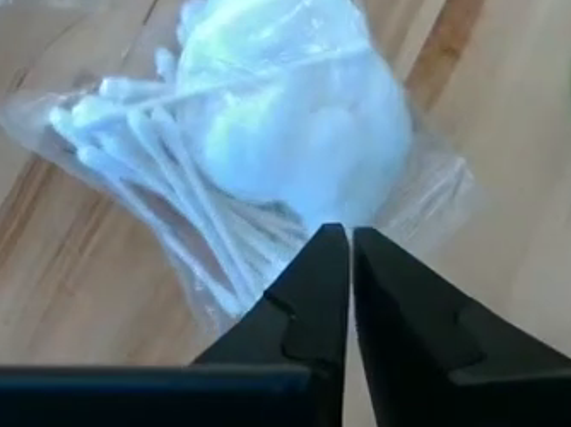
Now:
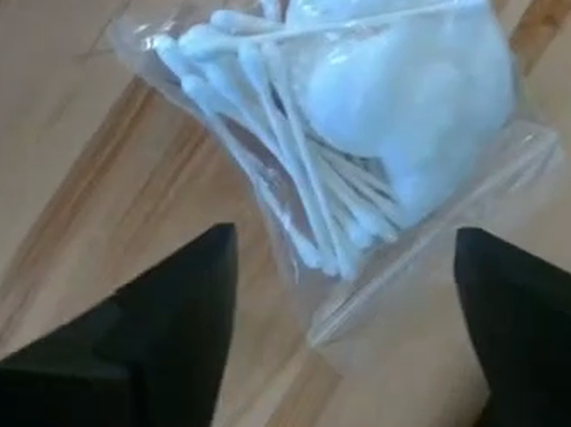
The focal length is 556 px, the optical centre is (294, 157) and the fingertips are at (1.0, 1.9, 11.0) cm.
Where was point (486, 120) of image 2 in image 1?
[385, 156]
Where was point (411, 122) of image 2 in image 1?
[310, 167]
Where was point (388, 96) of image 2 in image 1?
[283, 145]
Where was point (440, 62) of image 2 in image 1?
[331, 107]
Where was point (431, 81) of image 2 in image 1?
[324, 126]
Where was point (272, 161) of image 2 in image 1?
[179, 219]
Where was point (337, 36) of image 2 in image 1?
[228, 94]
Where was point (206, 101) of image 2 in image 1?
[105, 168]
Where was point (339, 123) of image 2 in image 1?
[238, 176]
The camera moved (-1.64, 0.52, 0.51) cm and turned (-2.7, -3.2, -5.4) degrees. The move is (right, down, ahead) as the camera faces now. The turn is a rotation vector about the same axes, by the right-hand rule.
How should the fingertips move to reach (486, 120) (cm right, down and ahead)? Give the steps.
Match in image 1: (385, 156)
Lens distortion: small
Corrected for the turn = (385, 156) rotated by (2.7, 3.2, 5.4) degrees = (418, 140)
Shift in x = 418 - 486 = -68 px
Pixels from centre = 418 - 294 = 124 px
Depth = (focal length × move right - pixels from centre × move ahead) / shift = (556 × (-1.64) - 124 × 0.51) / (-68) = (-911.84 - 63.24) / (-68) = -975.08 / (-68) = 14.3 cm
Right of the camera = (x - centre x) × depth / focal length = (486 - 294) × 14.3 / 556 = 4.9 cm
Down from the camera = (y - centre y) × depth / focal length = (120 - 157) × 14.3 / 556 = -1.0 cm
From the fingertips = (right, down, depth) - fingertips = (4.9, -1.0, 14.3) - (1.0, 1.9, 11.0) = (3.9, -2.9, 3.3) cm
Between the fingers? no
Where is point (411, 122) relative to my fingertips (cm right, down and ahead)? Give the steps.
Match in image 1: (310, 167)
Lens distortion: small
Corrected for the turn = (310, 167) rotated by (2.7, 3.2, 5.4) degrees = (341, 144)
Shift in x = 341 - 411 = -70 px
Pixels from centre = 341 - 294 = 47 px
Depth = (focal length × move right - pixels from centre × move ahead) / shift = (556 × (-1.64) - 47 × 0.51) / (-70) = (-911.84 - 23.97) / (-70) = -935.81 / (-70) = 13.4 cm
Right of the camera = (x - centre x) × depth / focal length = (411 - 294) × 13.4 / 556 = 2.8 cm
Down from the camera = (y - centre y) × depth / focal length = (122 - 157) × 13.4 / 556 = -0.8 cm
From the fingertips = (right, down, depth) - fingertips = (2.8, -0.8, 13.4) - (1.0, 1.9, 11.0) = (1.8, -2.7, 2.4) cm
Between the fingers? no
